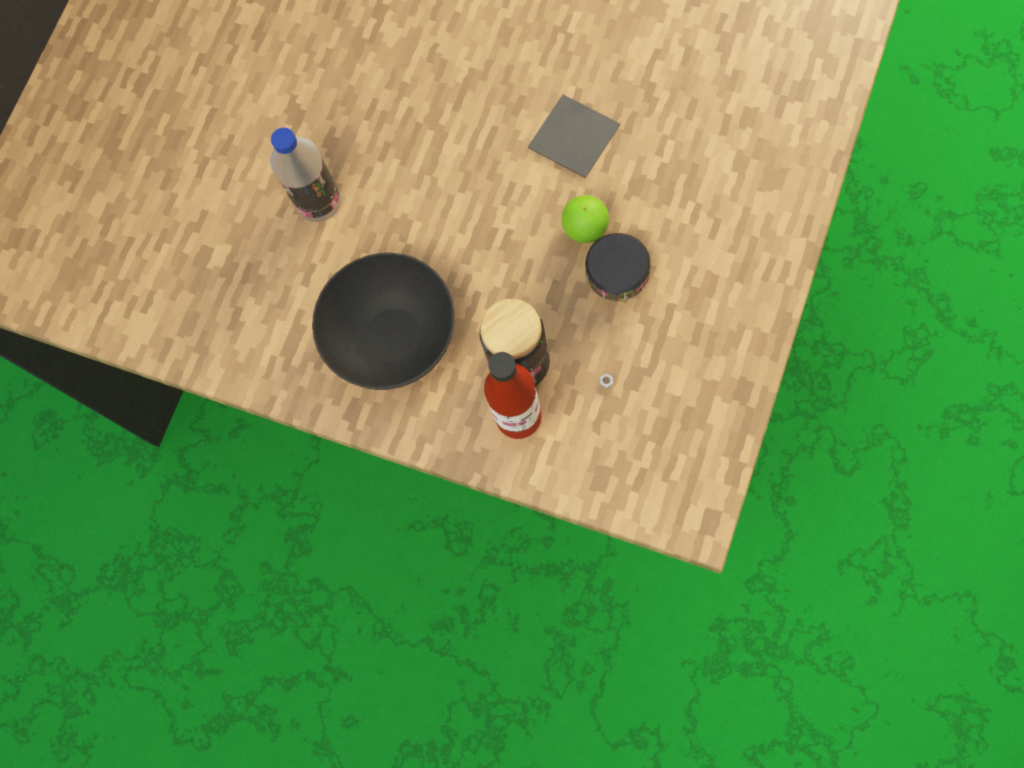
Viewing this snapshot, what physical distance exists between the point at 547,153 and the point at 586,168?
0.059m

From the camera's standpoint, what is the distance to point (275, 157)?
57.73 inches

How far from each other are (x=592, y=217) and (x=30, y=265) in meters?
0.785

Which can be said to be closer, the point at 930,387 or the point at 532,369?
the point at 532,369

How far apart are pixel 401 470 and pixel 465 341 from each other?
36.86 inches

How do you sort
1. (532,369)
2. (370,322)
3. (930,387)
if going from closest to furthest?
(532,369), (370,322), (930,387)

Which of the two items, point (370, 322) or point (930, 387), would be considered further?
point (930, 387)

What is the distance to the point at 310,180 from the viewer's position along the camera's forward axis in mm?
1492

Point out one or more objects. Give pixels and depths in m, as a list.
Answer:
- jar [516, 336]: 1.377 m
- bottle [304, 176]: 1.479 m

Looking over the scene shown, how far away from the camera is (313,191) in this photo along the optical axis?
4.982ft

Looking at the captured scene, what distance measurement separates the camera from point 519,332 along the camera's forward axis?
4.522ft

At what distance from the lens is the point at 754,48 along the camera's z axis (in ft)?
5.309

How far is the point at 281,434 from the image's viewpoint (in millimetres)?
2470

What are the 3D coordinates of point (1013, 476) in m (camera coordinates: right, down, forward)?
(0.998, 0.184, 2.316)

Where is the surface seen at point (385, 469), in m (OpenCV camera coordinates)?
(-0.264, 0.179, 2.430)

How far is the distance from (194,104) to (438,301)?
48.7cm

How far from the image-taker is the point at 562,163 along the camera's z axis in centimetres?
159.0

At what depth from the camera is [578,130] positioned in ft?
5.256
